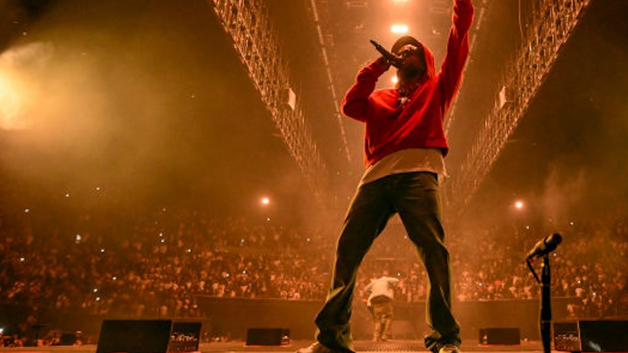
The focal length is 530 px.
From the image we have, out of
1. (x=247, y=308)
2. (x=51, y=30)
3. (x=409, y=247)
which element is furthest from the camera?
(x=409, y=247)

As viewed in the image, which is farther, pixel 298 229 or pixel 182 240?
pixel 298 229

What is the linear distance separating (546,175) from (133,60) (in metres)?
11.8

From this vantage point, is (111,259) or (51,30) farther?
(111,259)

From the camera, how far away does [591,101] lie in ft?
33.0

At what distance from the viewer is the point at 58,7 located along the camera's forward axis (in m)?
8.60

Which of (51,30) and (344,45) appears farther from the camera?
(344,45)

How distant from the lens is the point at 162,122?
13.1m

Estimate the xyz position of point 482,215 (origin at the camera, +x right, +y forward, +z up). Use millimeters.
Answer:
(6821, 20954, -1550)

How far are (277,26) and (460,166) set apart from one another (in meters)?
10.9

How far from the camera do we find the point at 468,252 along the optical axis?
72.1 ft

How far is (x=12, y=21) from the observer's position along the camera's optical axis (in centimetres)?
928

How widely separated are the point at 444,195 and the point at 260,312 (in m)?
8.54

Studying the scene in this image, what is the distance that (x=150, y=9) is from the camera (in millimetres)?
7988

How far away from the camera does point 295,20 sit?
11.5m

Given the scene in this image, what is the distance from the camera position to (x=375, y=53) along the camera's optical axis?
12827 millimetres

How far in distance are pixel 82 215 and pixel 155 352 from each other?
1274 cm

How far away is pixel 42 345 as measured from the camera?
1222 centimetres

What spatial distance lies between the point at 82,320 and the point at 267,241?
7.68m

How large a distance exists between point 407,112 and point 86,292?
14815 millimetres

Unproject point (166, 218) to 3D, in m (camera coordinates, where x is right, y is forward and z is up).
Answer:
(-4.82, 18.96, -1.33)

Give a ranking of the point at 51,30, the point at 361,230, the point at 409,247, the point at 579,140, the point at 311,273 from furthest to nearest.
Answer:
the point at 409,247
the point at 311,273
the point at 579,140
the point at 51,30
the point at 361,230

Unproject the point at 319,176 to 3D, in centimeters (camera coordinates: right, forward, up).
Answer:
(27, 1998, 6)
